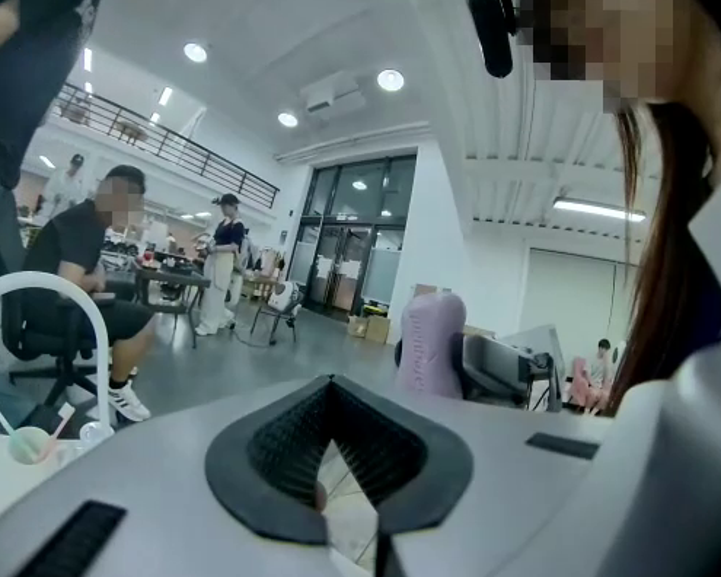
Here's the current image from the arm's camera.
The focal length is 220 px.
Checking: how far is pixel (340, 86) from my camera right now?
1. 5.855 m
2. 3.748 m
2
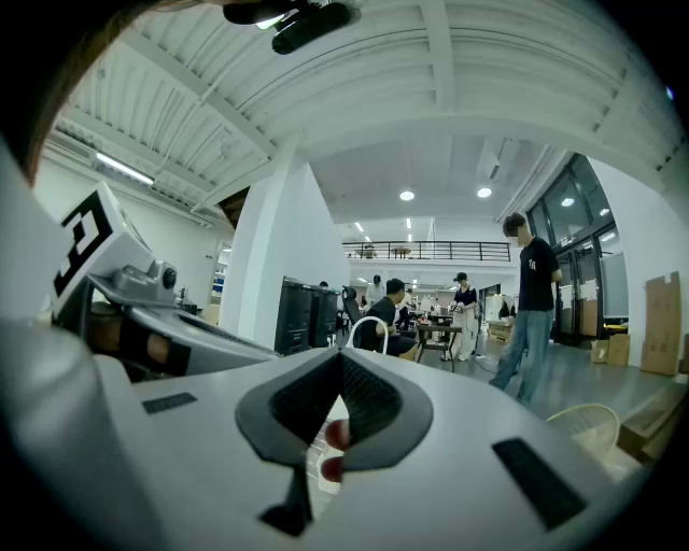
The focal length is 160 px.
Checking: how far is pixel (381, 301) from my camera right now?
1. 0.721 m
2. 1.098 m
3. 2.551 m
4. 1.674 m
4
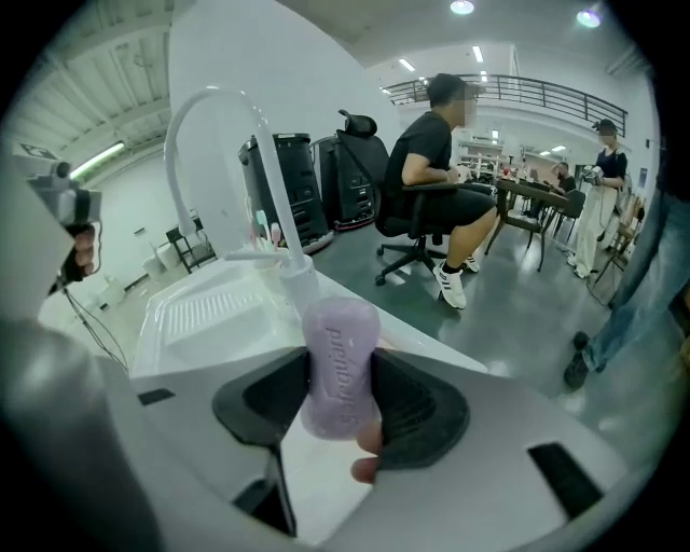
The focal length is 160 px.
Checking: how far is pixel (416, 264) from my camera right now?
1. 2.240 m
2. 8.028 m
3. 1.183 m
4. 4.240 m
3
